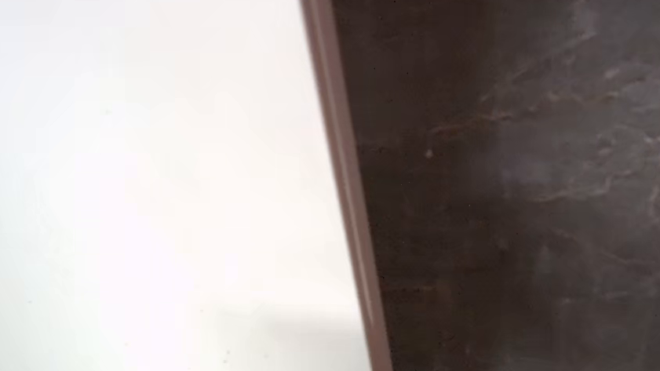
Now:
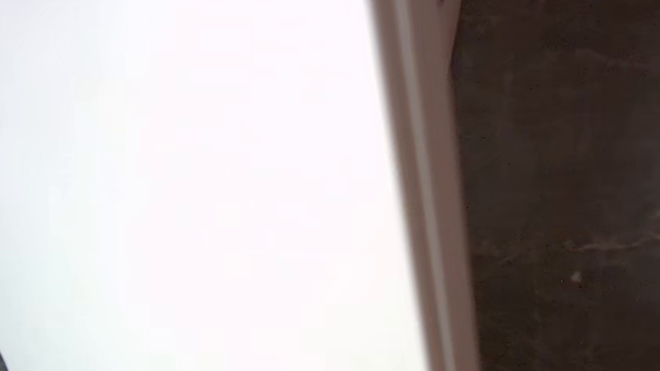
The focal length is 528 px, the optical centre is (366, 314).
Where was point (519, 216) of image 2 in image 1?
[384, 112]
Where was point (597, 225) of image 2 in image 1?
[441, 112]
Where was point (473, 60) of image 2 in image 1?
out of view
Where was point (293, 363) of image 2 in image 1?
[235, 158]
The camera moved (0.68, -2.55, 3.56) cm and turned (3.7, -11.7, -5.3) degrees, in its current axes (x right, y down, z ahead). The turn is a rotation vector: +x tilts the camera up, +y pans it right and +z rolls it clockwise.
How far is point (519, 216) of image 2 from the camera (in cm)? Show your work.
Match in image 1: (384, 112)
Lens distortion: small, but non-square pixels can throw off triangulation
Depth by eye ~ 14.2 cm
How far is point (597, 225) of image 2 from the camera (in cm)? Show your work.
Match in image 1: (441, 112)
Lens distortion: small, but non-square pixels can throw off triangulation
Depth by eye ~ 12.9 cm
